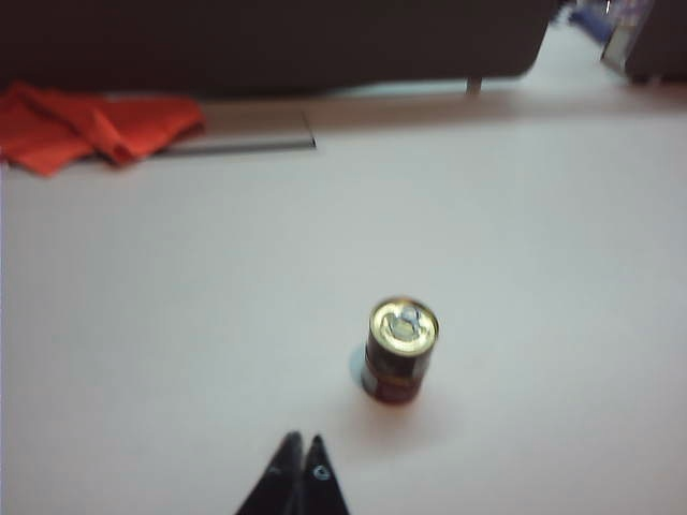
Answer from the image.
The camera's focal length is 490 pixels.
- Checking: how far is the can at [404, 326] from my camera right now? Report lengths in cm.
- 37.4 cm.
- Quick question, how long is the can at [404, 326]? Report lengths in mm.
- 86 mm.
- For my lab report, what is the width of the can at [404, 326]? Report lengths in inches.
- 1.9 in.
